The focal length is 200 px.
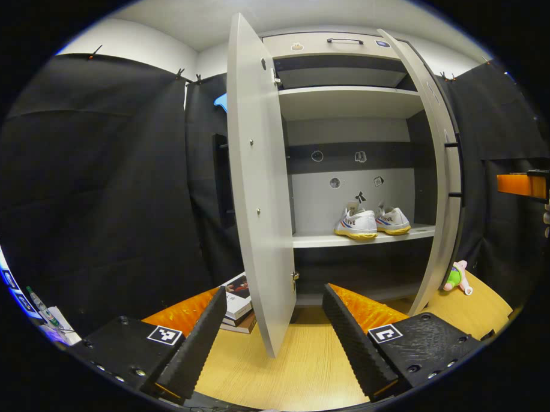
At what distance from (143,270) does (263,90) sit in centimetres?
85.8

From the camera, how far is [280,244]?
342 millimetres

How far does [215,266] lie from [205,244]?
157 mm

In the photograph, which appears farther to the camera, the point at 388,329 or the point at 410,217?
the point at 410,217

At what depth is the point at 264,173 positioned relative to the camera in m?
0.273

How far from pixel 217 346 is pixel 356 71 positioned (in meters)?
1.096

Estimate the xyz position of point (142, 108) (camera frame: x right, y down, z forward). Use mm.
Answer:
(-615, -505, 611)

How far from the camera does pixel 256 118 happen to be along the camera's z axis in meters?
0.244

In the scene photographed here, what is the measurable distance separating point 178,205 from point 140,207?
19.6cm

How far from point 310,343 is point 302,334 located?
51 mm

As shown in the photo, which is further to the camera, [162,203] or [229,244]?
[229,244]

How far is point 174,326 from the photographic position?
76 mm

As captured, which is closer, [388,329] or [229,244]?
[388,329]

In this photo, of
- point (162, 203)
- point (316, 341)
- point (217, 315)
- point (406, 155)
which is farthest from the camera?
point (162, 203)

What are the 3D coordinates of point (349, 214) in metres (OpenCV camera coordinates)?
(0.197, 0.026, 0.483)

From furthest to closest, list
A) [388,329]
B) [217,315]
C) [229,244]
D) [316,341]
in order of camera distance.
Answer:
1. [229,244]
2. [316,341]
3. [217,315]
4. [388,329]

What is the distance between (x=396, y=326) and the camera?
0.207 ft

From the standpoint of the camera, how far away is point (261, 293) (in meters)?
0.226

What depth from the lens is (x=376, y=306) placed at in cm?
9.5

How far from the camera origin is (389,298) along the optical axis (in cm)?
39.8

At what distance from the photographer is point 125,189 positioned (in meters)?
0.604

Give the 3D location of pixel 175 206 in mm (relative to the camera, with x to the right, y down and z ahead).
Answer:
(-469, 3, 820)

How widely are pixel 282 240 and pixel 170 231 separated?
2.171 ft
